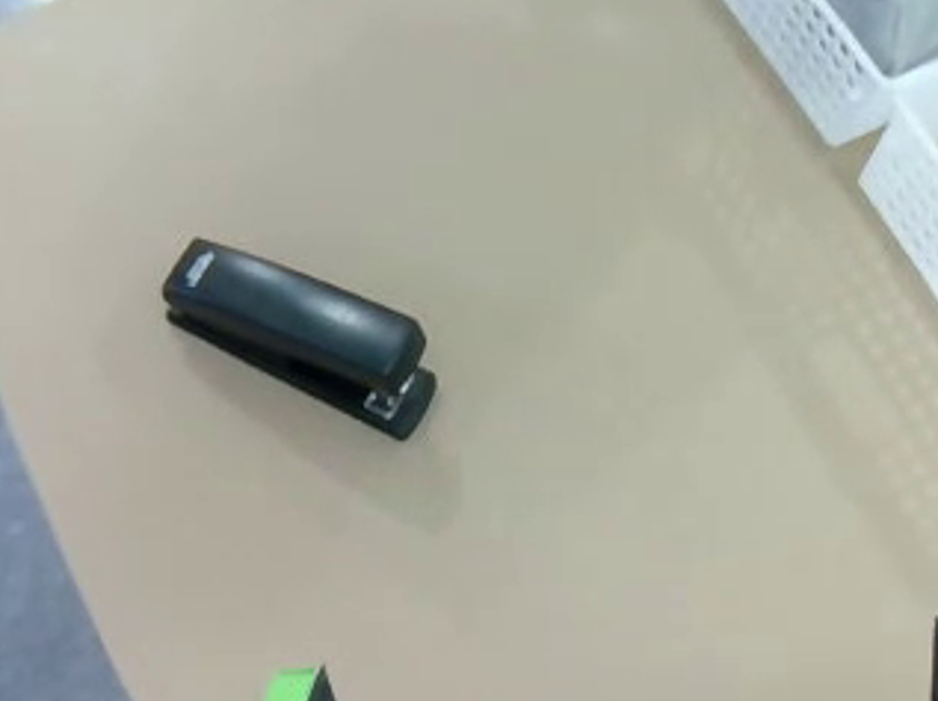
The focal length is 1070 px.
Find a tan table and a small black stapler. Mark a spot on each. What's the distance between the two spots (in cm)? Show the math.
Tan table: pixel (640, 471), depth ≈ 46.8 cm
Small black stapler: pixel (300, 335), depth ≈ 40.6 cm
Gap in the image plane ≈ 14.7 cm
Depth gap = 46.8 − 40.6 = 6.2 cm
Distance = √(gap in the image plane² + depth gap²) = √(14.7² + 6.2²) = 16.0 cm
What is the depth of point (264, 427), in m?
0.45
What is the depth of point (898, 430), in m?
0.50
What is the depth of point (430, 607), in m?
0.43
